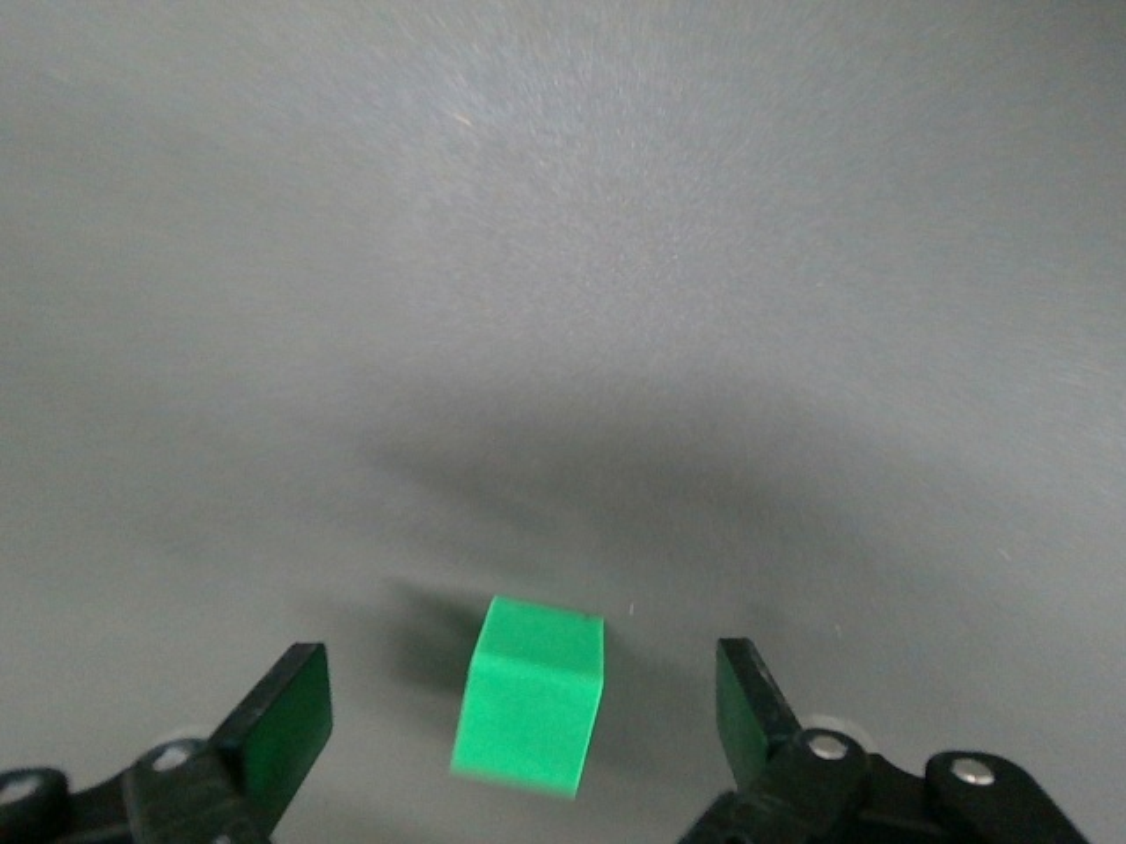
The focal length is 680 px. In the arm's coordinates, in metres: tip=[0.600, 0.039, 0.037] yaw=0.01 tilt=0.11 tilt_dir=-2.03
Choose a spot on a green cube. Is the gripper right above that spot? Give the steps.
Green cube: at (528, 697)
Spot straight below the gripper: (527, 678)
Offset right in the picture ≈ 0.000 m
Offset up in the picture ≈ -0.005 m
Picture right, in the arm's axes = (cos(yaw), sin(yaw)) = (cos(0.01), sin(0.01)) = (1.000, 0.010)
Picture up, in the arm's axes = (-sin(yaw), cos(yaw)) = (-0.010, 1.000)
Move = offset right × picture right + offset up × picture up = 0.000 × (1.000, 0.010) + (-0.005) × (-0.010, 1.000) = (0.000, -0.005) m
Goal = tip + move = (0.600, 0.039) + (0.000, -0.005) = (0.600, 0.034) m
Length of the move = √(0.000² + (-0.005)²) = 0.005 m
Lined up (within 0.02 m)? 0.005 < 0.02, so yes
